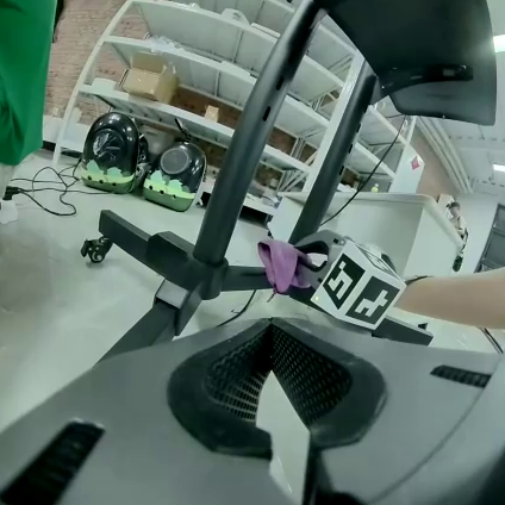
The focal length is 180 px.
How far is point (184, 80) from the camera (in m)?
1.24
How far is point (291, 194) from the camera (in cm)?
107.2
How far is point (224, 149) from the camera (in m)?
1.69
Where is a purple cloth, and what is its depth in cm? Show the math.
Pixel: (282, 259)
Edges: (279, 241), (291, 285)
Apparent size = √((291 - 279)² + (285 - 241)²) = 46 px
Physical size ≈ 7.9 cm
Distance = focal length × physical size / apparent size = 180 × 7.9 / 46 = 30.9 cm
